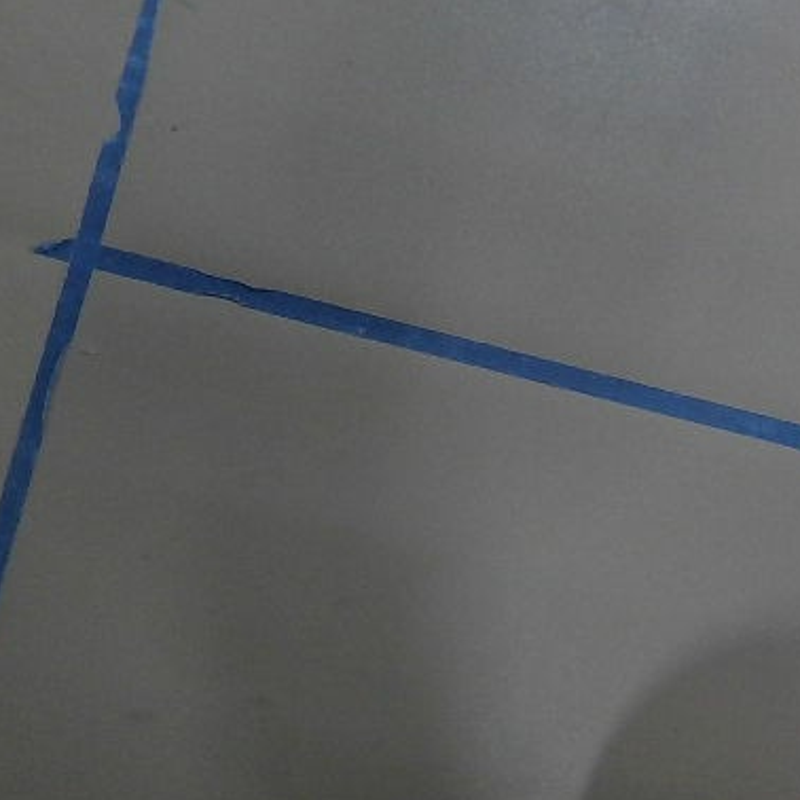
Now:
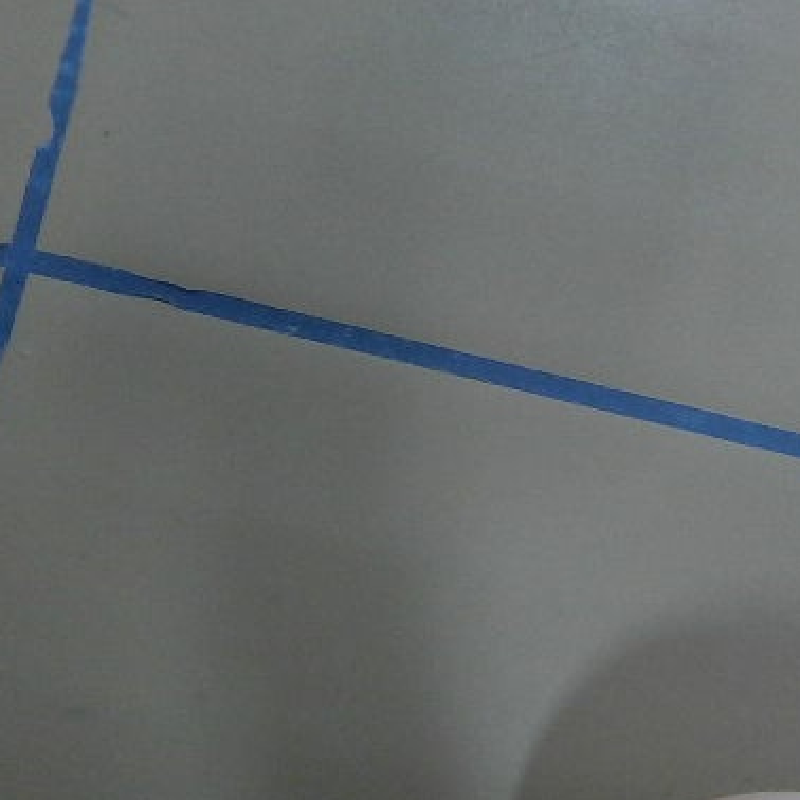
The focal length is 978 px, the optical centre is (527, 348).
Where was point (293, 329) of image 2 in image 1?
[360, 329]
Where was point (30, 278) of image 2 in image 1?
[96, 274]
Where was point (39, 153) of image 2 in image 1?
[105, 147]
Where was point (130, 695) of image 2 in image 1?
[191, 698]
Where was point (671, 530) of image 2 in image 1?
[740, 538]
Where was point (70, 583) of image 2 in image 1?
[132, 584]
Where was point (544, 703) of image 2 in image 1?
[610, 712]
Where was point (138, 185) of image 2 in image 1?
[206, 181]
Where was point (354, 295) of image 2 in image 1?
[422, 296]
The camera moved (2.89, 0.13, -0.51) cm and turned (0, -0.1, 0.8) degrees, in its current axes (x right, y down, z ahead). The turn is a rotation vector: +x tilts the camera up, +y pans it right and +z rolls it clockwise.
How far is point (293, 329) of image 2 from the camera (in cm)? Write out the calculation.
Same point in image 1: (360, 329)
Lens distortion: small
Corrected for the turn = (360, 329) rotated by (0, 0.1, -0.8) degrees = (362, 331)
Parallax in x = 362 - 293 = 69 px
Pixels from centre = 362 - 527 = -165 px
Depth = (focal length · move right - pixels from centre · move ahead) / parallax = (978 · 2.89 - (-165) · (-0.51)) / 69 = (2826.42 - 84.15) / 69 = 2742.27 / 69 = 39.7 cm
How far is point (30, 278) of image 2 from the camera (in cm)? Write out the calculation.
Same point in image 1: (96, 274)
Lens distortion: small
Corrected for the turn = (96, 274) rotated by (0, 0.1, -0.8) degrees = (97, 280)
Parallax in x = 97 - 30 = 67 px
Pixels from centre = 97 - 527 = -430 px
Depth = (focal length · move right - pixels from centre · move ahead) / parallax = (978 · 2.89 - (-430) · (-0.51)) / 67 = (2826.42 - 219.3) / 67 = 2607.12 / 67 = 38.9 cm
